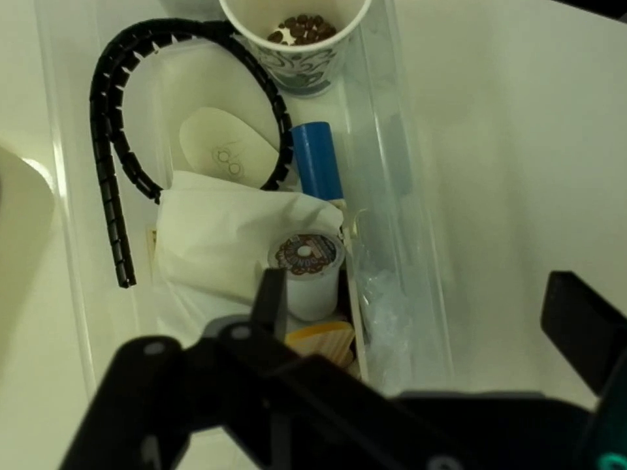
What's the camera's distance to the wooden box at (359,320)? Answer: roughly 31 centimeters
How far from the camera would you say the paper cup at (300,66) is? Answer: roughly 29 centimeters
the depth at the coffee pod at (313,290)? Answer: roughly 30 centimeters
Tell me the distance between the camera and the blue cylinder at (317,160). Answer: roughly 35 centimeters
